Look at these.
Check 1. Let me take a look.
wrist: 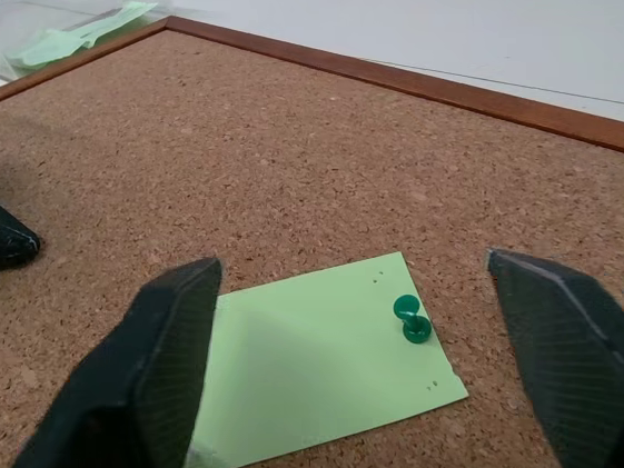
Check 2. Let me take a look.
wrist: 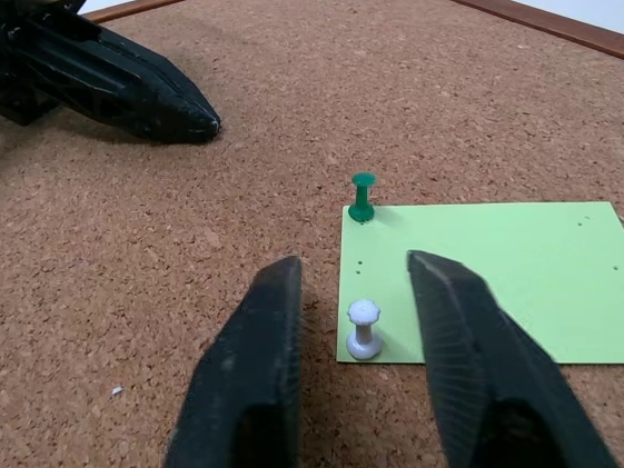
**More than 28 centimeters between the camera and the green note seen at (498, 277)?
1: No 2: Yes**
1

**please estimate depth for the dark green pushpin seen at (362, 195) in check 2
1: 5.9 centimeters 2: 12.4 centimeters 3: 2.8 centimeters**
2

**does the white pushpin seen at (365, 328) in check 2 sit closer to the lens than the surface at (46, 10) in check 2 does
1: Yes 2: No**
1

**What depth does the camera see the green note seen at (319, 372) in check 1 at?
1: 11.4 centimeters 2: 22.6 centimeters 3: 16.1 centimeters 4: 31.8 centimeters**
1

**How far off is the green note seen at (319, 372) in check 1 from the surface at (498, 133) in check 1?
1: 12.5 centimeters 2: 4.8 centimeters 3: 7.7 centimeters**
1

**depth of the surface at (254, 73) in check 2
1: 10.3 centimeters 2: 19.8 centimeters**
2

